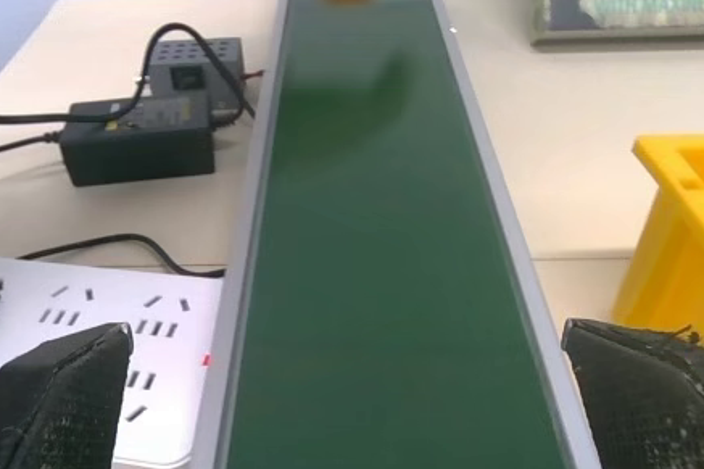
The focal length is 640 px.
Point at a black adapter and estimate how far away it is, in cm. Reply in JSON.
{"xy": [163, 137], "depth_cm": 36.7}
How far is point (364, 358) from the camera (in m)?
0.17
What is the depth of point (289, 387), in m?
0.17
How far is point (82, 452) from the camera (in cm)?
8.0
